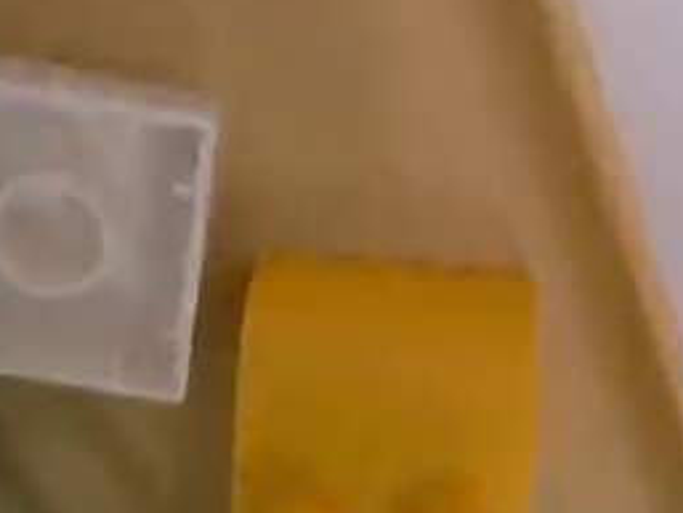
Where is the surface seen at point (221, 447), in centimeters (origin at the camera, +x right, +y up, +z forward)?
(-1.5, -2.4, 13.1)

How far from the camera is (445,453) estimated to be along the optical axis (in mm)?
110

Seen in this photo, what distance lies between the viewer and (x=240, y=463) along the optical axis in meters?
0.112

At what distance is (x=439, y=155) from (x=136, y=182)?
0.033 meters

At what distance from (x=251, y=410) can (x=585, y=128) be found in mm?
47

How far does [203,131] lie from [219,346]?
3.1 cm

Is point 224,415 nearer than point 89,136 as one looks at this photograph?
No

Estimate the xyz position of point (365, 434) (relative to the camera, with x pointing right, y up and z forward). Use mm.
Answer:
(3, -19, 110)

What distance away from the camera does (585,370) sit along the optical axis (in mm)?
126

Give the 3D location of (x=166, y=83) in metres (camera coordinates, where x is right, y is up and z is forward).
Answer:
(-0.019, 0.018, 0.114)

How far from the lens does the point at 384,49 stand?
112 mm

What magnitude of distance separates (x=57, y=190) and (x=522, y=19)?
2.00 inches

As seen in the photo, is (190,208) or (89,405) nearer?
(190,208)

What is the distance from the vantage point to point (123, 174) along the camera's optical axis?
106 millimetres

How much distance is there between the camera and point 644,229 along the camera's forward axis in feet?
0.403

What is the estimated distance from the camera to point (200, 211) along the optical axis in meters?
0.107

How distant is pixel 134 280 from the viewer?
110 millimetres

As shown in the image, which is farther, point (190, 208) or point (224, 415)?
point (224, 415)

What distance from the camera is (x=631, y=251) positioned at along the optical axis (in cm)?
12.0

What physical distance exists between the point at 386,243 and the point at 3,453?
0.057m

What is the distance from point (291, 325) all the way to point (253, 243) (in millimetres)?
13
